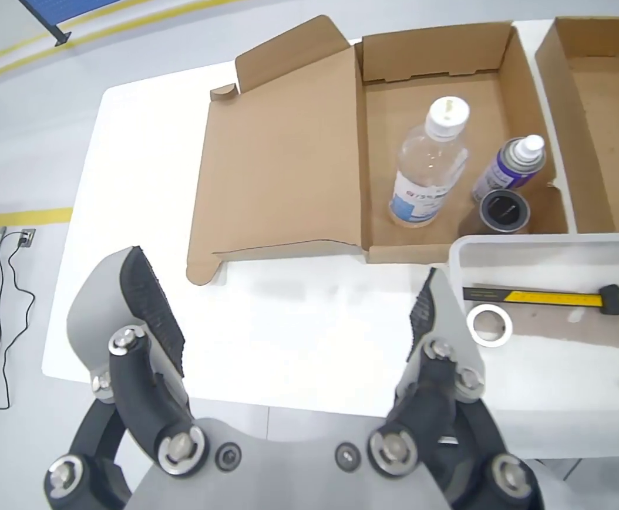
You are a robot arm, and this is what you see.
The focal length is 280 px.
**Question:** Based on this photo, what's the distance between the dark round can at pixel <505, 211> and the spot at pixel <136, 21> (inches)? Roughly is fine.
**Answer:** Estimated: 110 in.

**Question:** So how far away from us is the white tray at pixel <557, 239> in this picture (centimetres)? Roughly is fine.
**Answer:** 27 cm or so.

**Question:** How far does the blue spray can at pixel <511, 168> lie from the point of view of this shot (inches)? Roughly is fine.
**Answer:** Looks like 12 in.

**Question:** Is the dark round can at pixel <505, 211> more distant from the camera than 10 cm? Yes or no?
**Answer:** Yes.

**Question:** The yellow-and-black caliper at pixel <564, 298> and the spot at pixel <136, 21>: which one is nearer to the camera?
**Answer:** That would be the yellow-and-black caliper at pixel <564, 298>.

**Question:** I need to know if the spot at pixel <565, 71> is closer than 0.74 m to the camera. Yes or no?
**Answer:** Yes.

